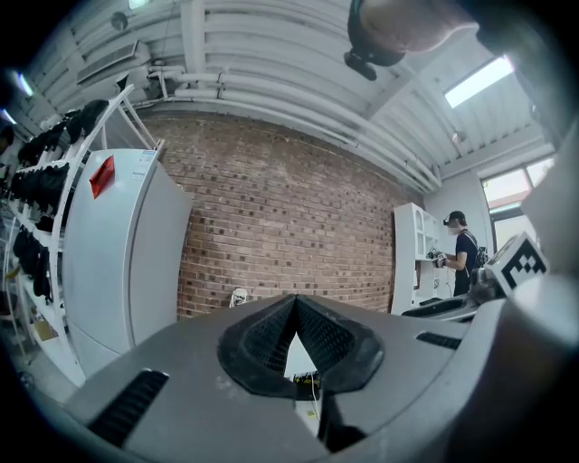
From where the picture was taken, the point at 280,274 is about 102.5 centimetres away.
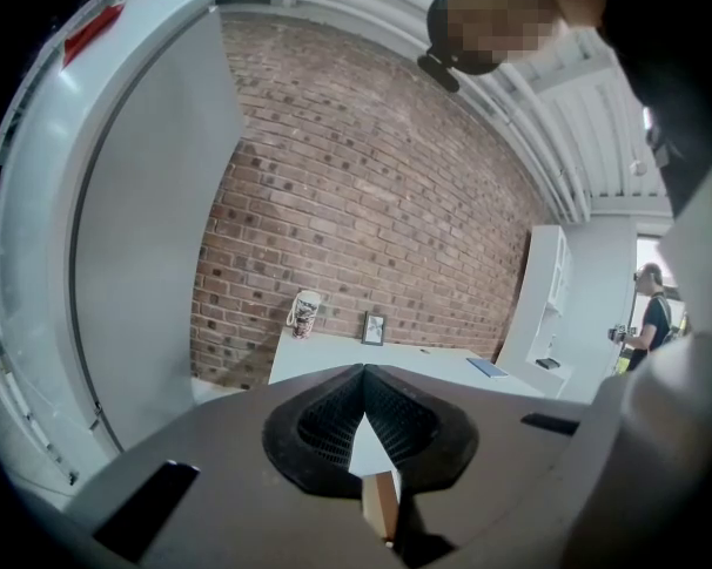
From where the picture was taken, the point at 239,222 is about 60.1 centimetres away.
